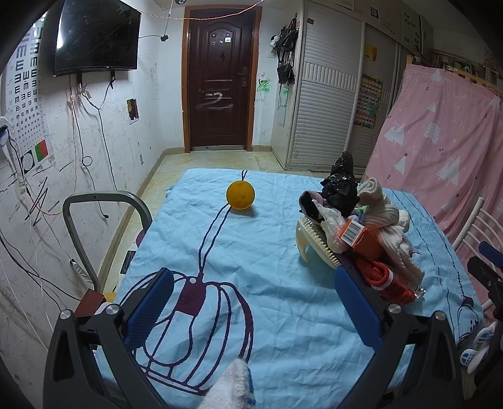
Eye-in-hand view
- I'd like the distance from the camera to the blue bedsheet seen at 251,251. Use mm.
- ~229 millimetres.
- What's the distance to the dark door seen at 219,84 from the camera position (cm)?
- ~196.0 centimetres.
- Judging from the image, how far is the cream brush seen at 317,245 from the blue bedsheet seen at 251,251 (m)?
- ~0.080 metres.
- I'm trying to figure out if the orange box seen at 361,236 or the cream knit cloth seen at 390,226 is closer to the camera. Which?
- The orange box.
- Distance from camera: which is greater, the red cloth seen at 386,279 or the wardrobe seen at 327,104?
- The wardrobe.
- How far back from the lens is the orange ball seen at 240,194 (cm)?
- ~27.5 centimetres.
